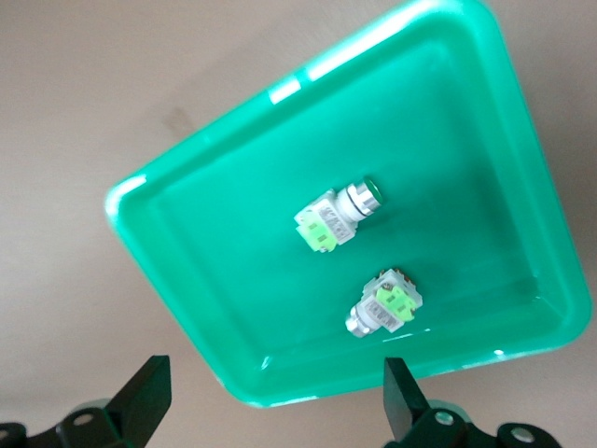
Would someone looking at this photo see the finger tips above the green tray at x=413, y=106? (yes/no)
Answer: No.
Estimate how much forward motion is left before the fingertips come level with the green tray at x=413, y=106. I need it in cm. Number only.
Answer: 10.2
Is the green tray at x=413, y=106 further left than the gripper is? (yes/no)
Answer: No.
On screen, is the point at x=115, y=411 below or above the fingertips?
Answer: Below.
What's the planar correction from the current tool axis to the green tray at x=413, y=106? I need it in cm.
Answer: right: 8.9; up: 13.9
